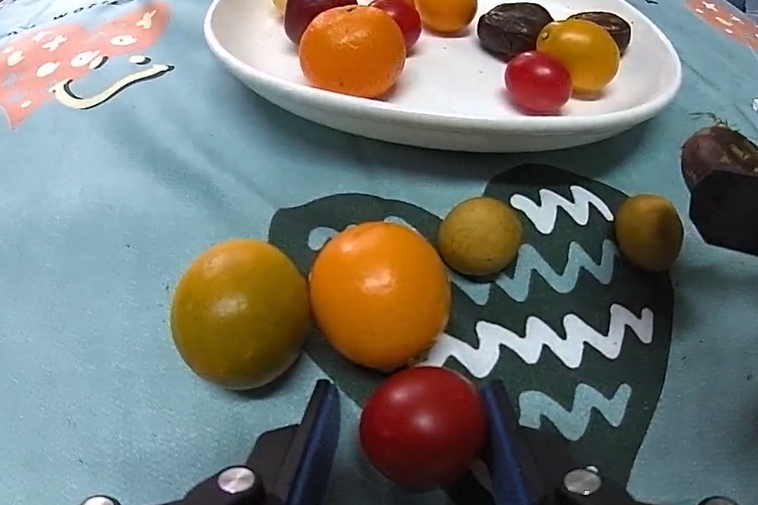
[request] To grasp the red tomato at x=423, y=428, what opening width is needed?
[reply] Best guess: 2.8 cm.
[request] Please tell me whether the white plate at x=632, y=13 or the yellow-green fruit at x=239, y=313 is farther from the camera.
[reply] The white plate is deeper.
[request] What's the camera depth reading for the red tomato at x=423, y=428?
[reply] The camera is 9.9 cm from the red tomato at x=423, y=428.
